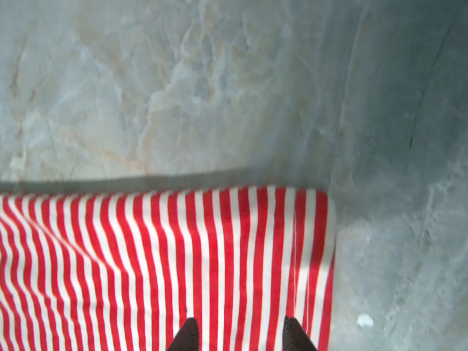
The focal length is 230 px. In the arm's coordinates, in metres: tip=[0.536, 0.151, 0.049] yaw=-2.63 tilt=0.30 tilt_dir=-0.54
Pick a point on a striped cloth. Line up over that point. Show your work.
Striped cloth: at (55, 290)
Going straight down, the gripper lands at: (245, 284)
Offset right in the picture ≈ -0.124 m
Offset up in the picture ≈ -0.014 m
Picture right, in the arm's axes = (cos(yaw), sin(yaw)) = (cos(-2.63), sin(-2.63)) = (-0.872, -0.490)
Picture up, in the arm's axes = (-sin(yaw), cos(yaw)) = (0.490, -0.872)
Move = offset right × picture right + offset up × picture up = -0.124 × (-0.872, -0.490) + (-0.014) × (0.490, -0.872) = (0.101, 0.073) m
Goal = tip + move = (0.536, 0.151) + (0.101, 0.073) = (0.637, 0.224) m
Length of the move = √(0.101² + 0.073²) = 0.125 m
Lined up before the move (within 0.02 m)? 0.125 ≥ 0.02, so no
